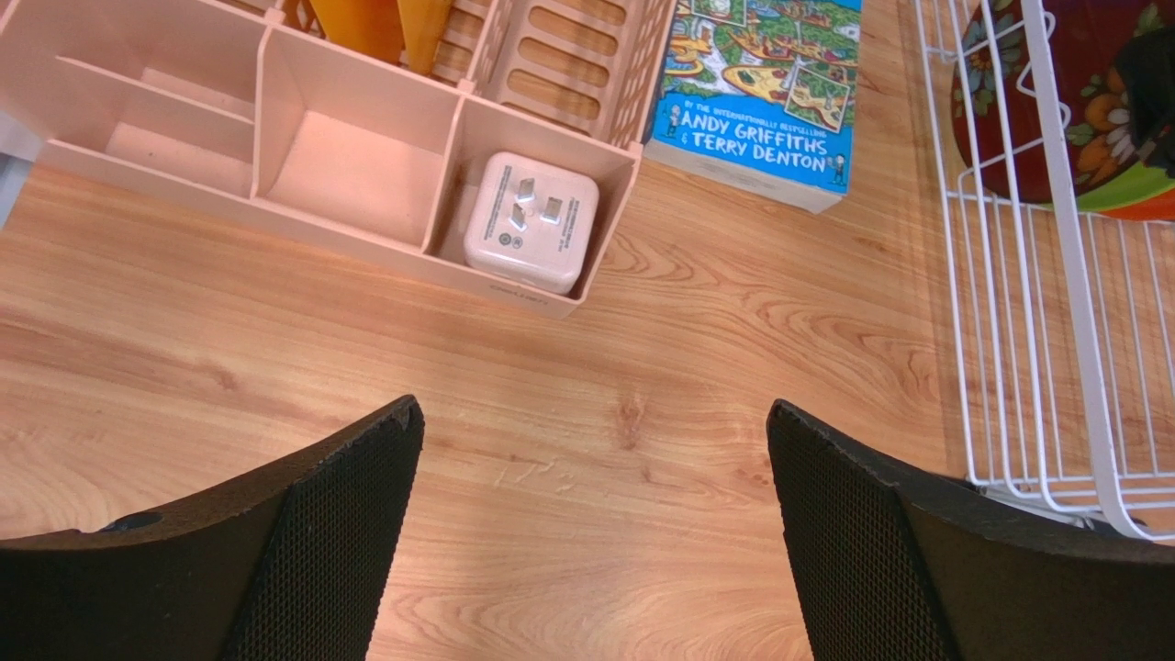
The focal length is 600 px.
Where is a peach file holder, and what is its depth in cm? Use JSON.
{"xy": [344, 151], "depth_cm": 30.3}
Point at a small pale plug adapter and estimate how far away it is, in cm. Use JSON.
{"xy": [531, 220], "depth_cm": 28.3}
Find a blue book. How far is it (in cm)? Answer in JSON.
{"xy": [765, 77], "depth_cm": 38.2}
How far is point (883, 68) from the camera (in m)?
0.442
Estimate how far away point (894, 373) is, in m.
0.398
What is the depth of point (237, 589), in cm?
7.3
